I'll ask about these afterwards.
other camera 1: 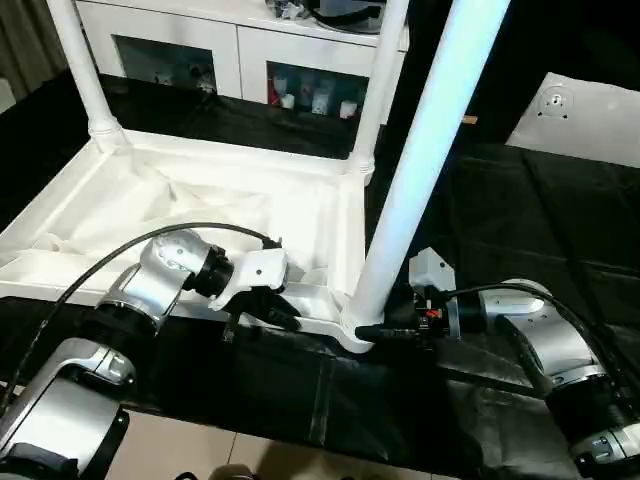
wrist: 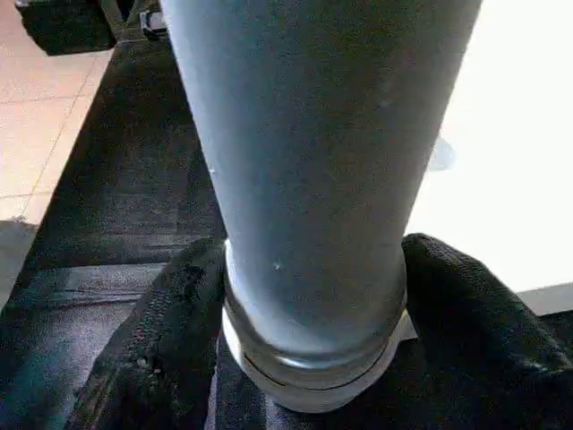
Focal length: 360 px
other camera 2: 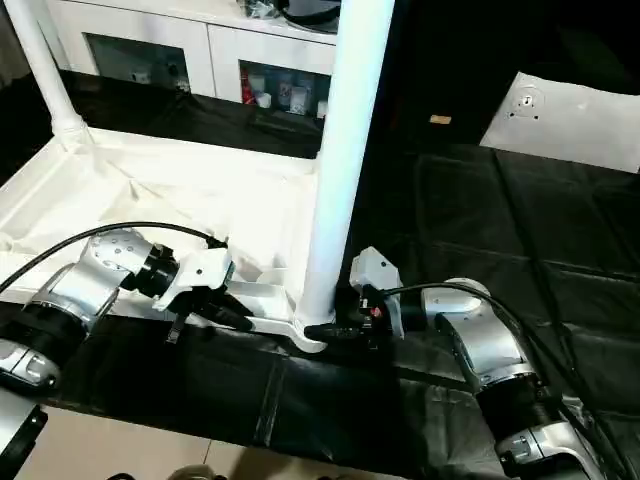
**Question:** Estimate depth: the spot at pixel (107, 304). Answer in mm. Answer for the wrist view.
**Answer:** approx. 176 millimeters

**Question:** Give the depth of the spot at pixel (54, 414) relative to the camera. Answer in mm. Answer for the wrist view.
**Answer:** approx. 148 millimeters

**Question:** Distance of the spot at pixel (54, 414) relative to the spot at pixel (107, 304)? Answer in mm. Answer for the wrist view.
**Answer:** approx. 49 millimeters

